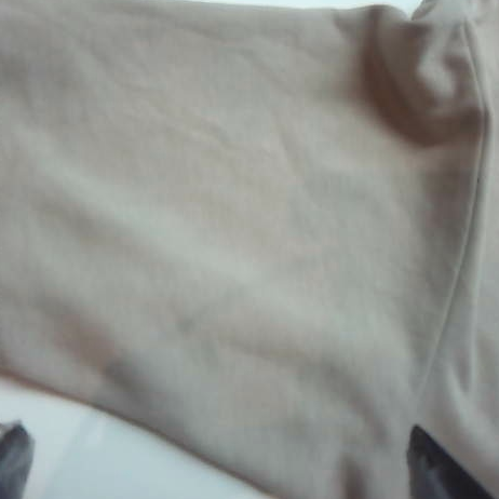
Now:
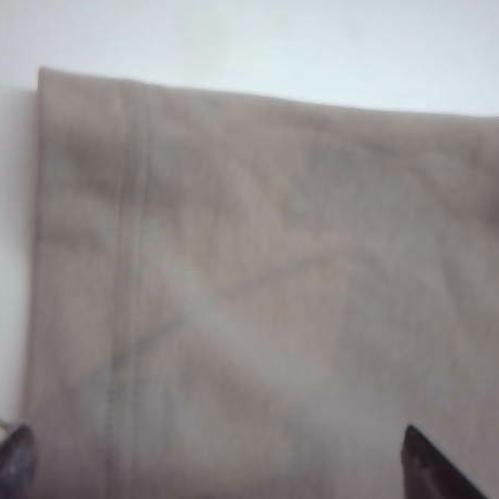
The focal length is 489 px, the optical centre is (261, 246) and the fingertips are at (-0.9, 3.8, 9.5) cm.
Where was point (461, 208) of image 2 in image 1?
[291, 84]
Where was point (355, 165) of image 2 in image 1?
[189, 48]
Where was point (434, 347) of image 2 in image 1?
[278, 200]
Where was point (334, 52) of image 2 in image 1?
out of view
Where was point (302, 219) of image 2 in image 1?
[146, 94]
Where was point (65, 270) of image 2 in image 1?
out of view
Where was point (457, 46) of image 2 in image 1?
out of view
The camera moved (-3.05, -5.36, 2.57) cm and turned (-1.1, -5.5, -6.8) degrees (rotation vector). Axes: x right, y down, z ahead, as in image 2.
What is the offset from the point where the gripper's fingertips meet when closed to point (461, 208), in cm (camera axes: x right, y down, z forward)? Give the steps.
Same point in image 1: (291, 84)
Lens distortion: small
Without the rotation = (291, 84) rotated by (1.1, 5.5, 6.8) degrees = (359, 79)
Parallax in y = 79 - 208 = -129 px
Pixels from centre = 79 - 246 = -167 px
Depth = (focal length * move down - pixels from centre * move ahead) / parallax = (489 * (-5.36) - (-167) * 2.57) / (-129) = (-2621.04 - (-429.19)) / (-129) = -2191.85 / (-129) = 17.0 cm
Right of the camera = (x - centre x) * depth / focal length = (461 - 261) * 17.0 / 489 = 7.0 cm
Down from the camera = (y - centre y) * depth / focal length = (208 - 246) * 17.0 / 489 = -1.3 cm
From the fingertips = (right, down, depth) - fingertips = (7.0, -1.3, 17.0) - (-0.9, 3.8, 9.5) = (7.9, -5.1, 7.5) cm
Is that point where the fingertips would close? no
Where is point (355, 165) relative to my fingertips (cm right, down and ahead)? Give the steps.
Same point in image 1: (189, 48)
Lens distortion: small
Without the rotation = (189, 48) rotated by (1.1, 5.5, 6.8) degrees = (260, 34)
Parallax in y = 34 - 165 = -131 px
Pixels from centre = 34 - 246 = -212 px
Depth = (focal length * move down - pixels from centre * move ahead) / parallax = (489 * (-5.36) - (-212) * 2.57) / (-131) = (-2621.04 - (-544.84)) / (-131) = -2076.2 / (-131) = 15.8 cm
Right of the camera = (x - centre x) * depth / focal length = (355 - 261) * 15.8 / 489 = 3.0 cm
Down from the camera = (y - centre y) * depth / focal length = (165 - 246) * 15.8 / 489 = -2.6 cm
From the fingertips = (right, down, depth) - fingertips = (3.0, -2.6, 15.8) - (-0.9, 3.8, 9.5) = (3.9, -6.4, 6.3) cm
Is that point where the fingertips would close? no
